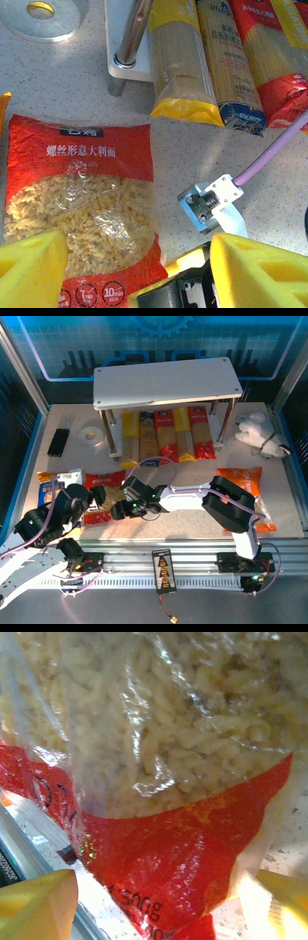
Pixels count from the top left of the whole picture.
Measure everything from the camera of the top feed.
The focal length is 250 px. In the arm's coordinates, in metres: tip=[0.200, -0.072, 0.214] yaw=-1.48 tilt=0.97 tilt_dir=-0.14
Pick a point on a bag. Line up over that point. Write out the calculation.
Bag: pixel (80, 205)
Spot straight below the gripper: (83, 265)
Offset right in the image: about -0.010 m
Offset up in the image: about 0.056 m
Image right, in the arm's axes = (cos(yaw), sin(yaw)) = (cos(-1.48), sin(-1.48)) = (0.091, -0.996)
Image up, in the arm's axes = (-sin(yaw), cos(yaw)) = (0.996, 0.091)
Move = offset right * image right + offset up * image up = -0.010 * (0.091, -0.996) + 0.056 * (0.996, 0.091) = (0.055, 0.015) m
Goal = tip + move = (0.200, -0.072) + (0.055, 0.015) = (0.255, -0.057) m
Distance to move = sqrt(0.055^2 + 0.015^2) = 0.057 m
Lined up before moving (within 0.02 m)? 0.057 >= 0.02, so no
